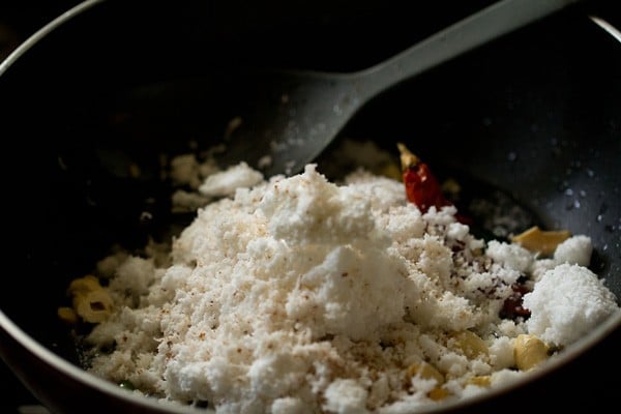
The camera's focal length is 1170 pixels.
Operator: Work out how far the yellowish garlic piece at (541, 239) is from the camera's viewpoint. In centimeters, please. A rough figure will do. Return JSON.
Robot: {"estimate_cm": 38}
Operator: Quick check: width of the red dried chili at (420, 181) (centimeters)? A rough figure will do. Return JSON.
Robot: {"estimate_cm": 1}
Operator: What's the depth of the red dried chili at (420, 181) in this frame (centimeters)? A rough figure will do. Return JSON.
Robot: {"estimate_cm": 39}
